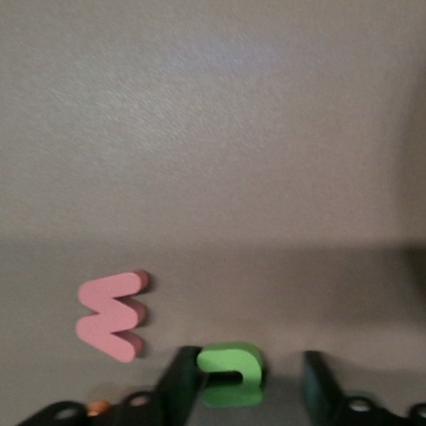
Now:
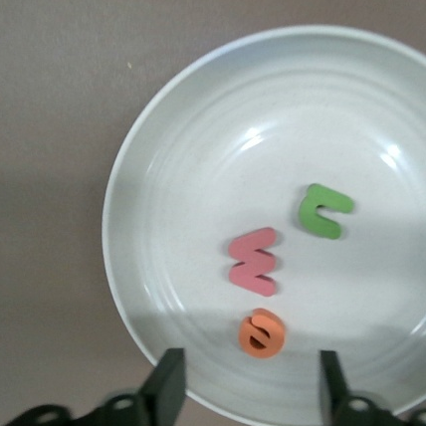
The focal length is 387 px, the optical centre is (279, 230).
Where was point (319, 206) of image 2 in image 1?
out of view
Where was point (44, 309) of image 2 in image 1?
[310, 308]
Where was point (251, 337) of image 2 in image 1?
out of view
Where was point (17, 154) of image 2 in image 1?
[280, 77]
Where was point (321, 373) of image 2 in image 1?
on the gripper
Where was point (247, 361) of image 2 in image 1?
out of view
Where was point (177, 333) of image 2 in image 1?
out of view
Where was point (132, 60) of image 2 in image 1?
out of view
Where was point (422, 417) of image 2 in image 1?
on the gripper
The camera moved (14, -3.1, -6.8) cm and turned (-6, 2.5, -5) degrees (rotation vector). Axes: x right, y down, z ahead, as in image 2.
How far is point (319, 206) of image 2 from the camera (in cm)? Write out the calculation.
In image 1: out of view, so can't triangulate
Depth ≈ 19.9 cm
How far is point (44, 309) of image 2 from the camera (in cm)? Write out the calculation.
In image 1: (310, 308)
Lens distortion: small
Corrected for the turn = (310, 308) rotated by (6, -2.5, 5) degrees = (288, 268)
Parallax in x = 288 - 44 = 244 px
Pixels from centre = 288 - 279 = 9 px
Depth = (focal length · move right - pixels from centre · move ahead) / parallax = (387 · 14 - 9 · (-6.8)) / 244 = (5418 - (-61.2)) / 244 = 5479.2 / 244 = 22.5 cm
